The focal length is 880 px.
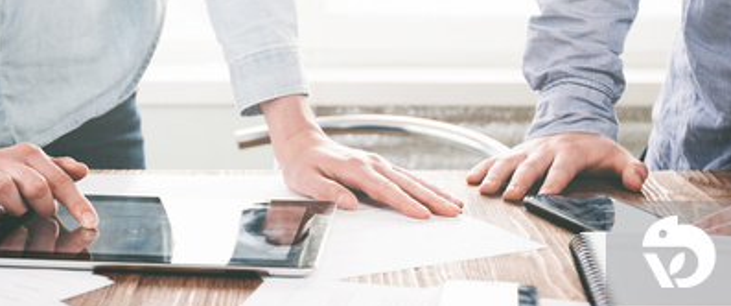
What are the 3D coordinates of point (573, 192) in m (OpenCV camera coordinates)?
(0.23, 0.04, 0.98)

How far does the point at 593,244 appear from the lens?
28.7 inches

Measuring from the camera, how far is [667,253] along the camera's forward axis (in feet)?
2.21

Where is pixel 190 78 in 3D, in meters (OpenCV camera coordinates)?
(-0.42, -0.18, 2.06)

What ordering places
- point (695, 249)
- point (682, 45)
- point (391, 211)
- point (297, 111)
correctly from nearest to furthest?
1. point (695, 249)
2. point (391, 211)
3. point (297, 111)
4. point (682, 45)

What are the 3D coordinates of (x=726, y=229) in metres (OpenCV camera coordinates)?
(0.31, 0.07, 0.77)

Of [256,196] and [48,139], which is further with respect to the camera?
[48,139]

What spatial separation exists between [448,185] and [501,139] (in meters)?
1.08

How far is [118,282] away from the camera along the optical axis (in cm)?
66

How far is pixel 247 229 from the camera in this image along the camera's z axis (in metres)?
0.77

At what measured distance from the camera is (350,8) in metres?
2.26

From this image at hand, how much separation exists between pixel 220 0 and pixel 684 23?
604 millimetres

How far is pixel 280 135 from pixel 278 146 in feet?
0.05

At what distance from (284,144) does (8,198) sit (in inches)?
13.3

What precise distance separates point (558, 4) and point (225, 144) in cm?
108

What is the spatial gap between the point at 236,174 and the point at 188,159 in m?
1.06

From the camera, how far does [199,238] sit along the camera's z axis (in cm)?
74

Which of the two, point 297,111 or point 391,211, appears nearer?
point 391,211

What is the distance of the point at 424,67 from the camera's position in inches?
89.2

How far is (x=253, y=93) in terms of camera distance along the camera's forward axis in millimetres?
1060

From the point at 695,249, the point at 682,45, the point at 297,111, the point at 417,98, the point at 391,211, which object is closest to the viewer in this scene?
the point at 695,249

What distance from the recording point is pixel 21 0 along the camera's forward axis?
1.15 meters

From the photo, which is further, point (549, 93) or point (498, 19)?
point (498, 19)
